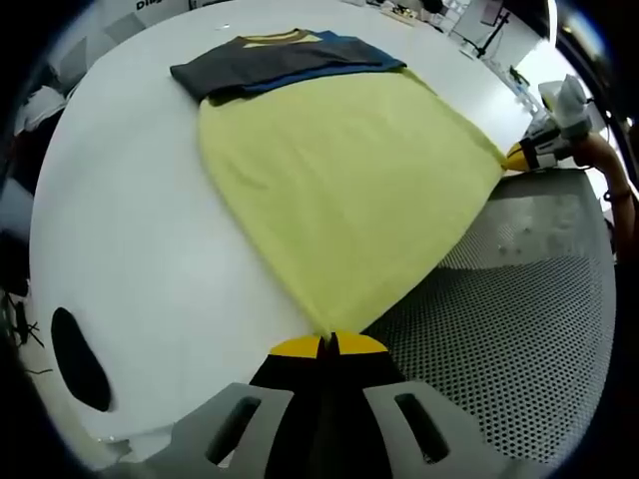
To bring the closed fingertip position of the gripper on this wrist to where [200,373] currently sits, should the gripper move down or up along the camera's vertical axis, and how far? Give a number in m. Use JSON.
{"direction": "down", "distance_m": 0.040}

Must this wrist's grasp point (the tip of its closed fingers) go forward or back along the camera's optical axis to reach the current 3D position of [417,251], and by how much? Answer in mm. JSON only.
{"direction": "forward", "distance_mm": 32}

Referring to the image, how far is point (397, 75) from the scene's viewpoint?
0.837 ft

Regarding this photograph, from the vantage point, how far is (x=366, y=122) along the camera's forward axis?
0.634 feet

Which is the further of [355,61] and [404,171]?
[355,61]

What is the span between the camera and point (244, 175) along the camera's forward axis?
14.8 centimetres

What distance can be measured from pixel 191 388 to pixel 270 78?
0.298 meters

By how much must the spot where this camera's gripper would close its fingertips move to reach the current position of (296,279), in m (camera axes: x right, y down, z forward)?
(-0.015, -0.025, 0.008)

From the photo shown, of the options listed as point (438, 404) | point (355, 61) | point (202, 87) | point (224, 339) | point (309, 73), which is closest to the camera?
point (438, 404)

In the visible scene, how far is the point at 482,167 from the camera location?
0.739ft

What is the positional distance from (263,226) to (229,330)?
74 mm

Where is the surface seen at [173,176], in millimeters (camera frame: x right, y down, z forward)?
(-124, -52, 136)

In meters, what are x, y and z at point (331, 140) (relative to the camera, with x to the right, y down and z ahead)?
(0.007, -0.088, 0.174)

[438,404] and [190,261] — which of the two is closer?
[438,404]

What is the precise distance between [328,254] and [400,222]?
0.217 ft

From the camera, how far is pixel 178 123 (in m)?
0.151

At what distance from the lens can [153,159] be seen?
0.136m

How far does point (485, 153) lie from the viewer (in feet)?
0.781

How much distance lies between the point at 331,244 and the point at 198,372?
13.1 centimetres

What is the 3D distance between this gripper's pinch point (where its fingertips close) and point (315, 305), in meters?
0.010

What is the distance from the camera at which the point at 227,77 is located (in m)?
0.170

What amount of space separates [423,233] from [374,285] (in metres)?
0.065

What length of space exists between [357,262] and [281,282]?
5.3 cm

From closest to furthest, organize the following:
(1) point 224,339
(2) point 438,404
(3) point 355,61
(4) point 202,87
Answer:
(2) point 438,404 < (1) point 224,339 < (4) point 202,87 < (3) point 355,61

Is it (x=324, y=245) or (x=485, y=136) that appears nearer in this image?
(x=324, y=245)

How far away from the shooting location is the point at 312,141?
17.0 centimetres

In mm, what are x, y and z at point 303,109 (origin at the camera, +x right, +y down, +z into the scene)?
(-21, -129, 182)
